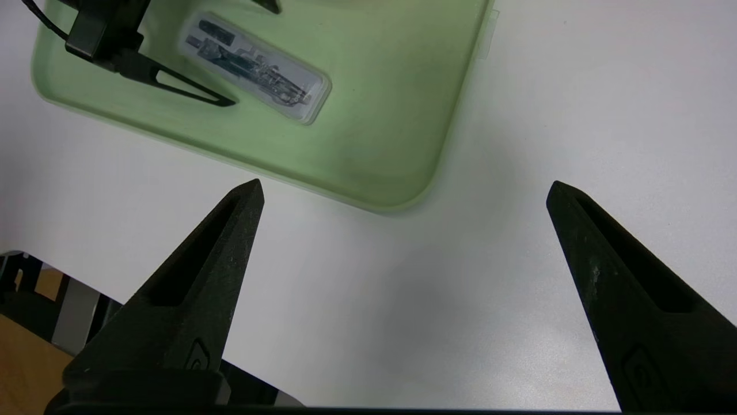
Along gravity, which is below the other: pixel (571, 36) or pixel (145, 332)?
Pixel (571, 36)

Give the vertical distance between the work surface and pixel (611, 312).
5.7 inches

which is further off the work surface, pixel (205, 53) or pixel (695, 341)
Pixel (695, 341)

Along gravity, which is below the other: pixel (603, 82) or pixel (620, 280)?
Pixel (603, 82)

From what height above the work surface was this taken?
9.4 inches

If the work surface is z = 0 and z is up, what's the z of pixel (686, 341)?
6.4 inches

